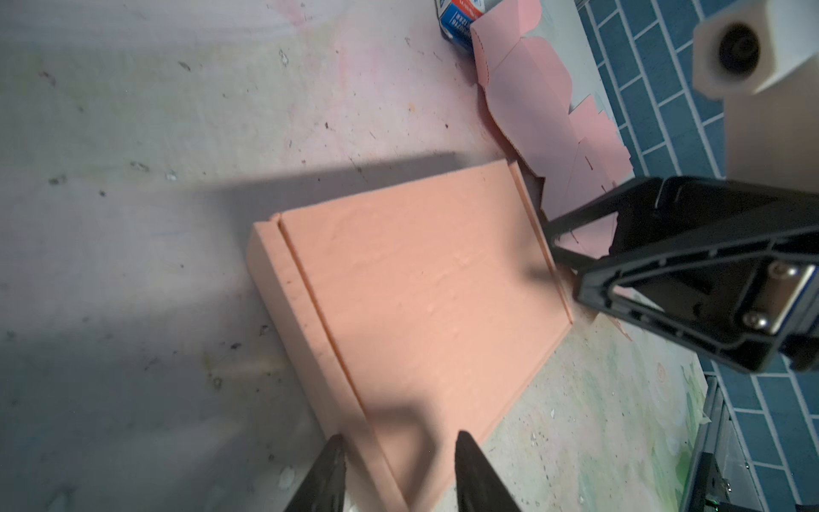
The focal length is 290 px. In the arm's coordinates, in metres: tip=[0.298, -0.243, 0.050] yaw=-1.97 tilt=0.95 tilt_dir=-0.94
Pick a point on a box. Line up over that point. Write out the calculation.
Box: pixel (416, 302)
Where the gripper would land: (395, 446)
Offset right in the image ≈ 0.009 m
Offset up in the image ≈ 0.046 m
Image right, in the arm's axes = (cos(yaw), sin(yaw)) = (cos(-1.97), sin(-1.97)) = (-0.389, -0.921)
Image up, in the arm's axes = (-sin(yaw), cos(yaw)) = (0.921, -0.389)
Move = offset right × image right + offset up × image up = 0.009 × (-0.389, -0.921) + 0.046 × (0.921, -0.389) = (0.039, -0.026) m
Target = tip + move = (0.298, -0.243) + (0.039, -0.026) = (0.337, -0.269) m
Length of the move = √(0.039² + (-0.026)²) = 0.047 m
Lined up to begin with (within 0.02 m)? 0.047 ≥ 0.02, so no
